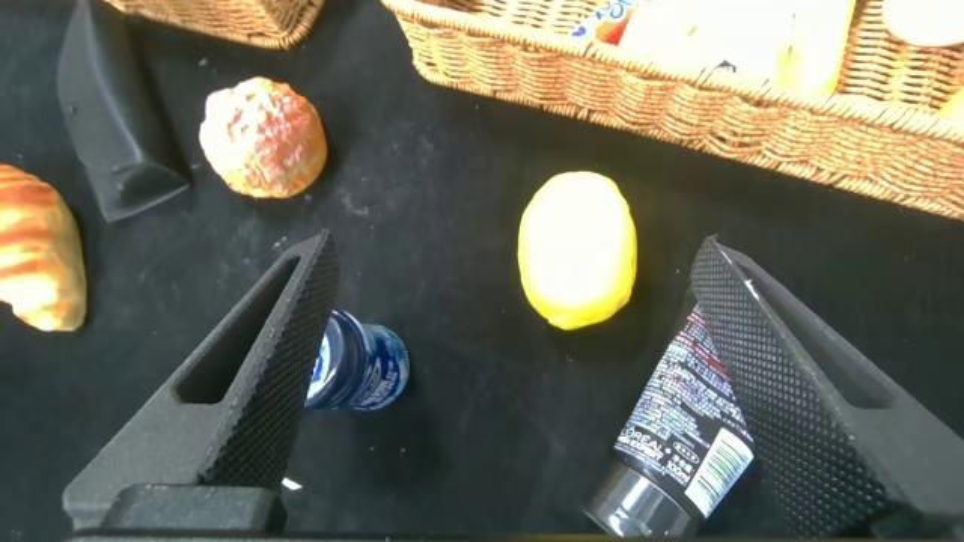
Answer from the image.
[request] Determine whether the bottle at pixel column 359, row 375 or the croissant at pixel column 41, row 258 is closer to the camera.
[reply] The bottle
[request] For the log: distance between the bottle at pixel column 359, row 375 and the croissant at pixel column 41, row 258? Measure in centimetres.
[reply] 27.4 centimetres
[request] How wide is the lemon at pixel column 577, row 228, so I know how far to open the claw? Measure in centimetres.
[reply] 5.6 centimetres
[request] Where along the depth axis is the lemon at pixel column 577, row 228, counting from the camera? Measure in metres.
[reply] 0.232 metres
